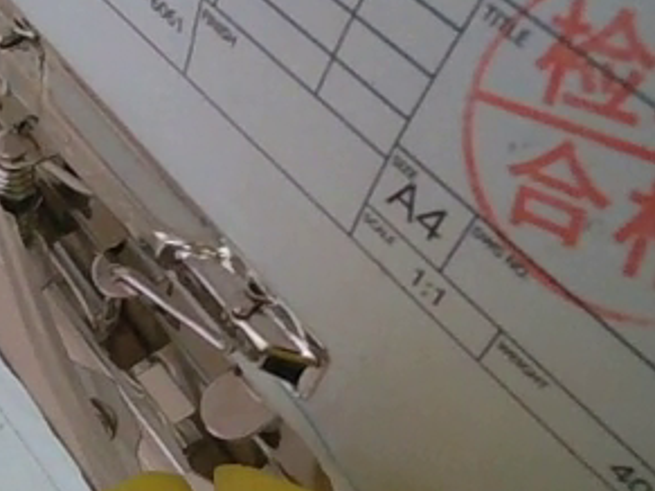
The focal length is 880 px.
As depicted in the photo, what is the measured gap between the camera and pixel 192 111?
0.095 meters

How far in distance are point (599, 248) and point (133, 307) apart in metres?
0.067

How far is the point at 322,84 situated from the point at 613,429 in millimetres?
38

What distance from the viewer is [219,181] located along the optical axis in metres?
0.096

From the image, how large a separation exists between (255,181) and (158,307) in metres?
0.028

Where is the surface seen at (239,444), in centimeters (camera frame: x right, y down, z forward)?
(-1.1, 2.4, 10.9)

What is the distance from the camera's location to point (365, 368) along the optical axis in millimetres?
91

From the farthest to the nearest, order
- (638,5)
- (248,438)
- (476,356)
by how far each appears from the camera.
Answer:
(248,438), (476,356), (638,5)

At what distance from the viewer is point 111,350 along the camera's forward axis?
12.1 cm

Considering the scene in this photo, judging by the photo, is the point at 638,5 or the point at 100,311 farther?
the point at 100,311

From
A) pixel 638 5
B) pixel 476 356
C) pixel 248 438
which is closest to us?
pixel 638 5

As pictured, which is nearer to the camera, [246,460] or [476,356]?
[476,356]

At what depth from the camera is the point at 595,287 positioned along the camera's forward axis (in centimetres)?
7.0

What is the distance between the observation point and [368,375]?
91mm

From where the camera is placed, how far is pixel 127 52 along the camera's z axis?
0.100 m

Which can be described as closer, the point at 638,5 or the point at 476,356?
the point at 638,5

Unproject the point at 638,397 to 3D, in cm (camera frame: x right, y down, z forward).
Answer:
(2.3, 1.1, 7.1)

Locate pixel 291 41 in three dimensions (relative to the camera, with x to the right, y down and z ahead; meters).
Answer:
(-0.003, -0.019, 0.081)

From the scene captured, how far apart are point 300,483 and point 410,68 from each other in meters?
0.054

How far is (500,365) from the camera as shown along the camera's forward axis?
0.259 ft

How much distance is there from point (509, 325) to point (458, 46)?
2.4 centimetres

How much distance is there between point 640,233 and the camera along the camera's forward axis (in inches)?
2.58

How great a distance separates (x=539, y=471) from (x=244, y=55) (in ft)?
0.154
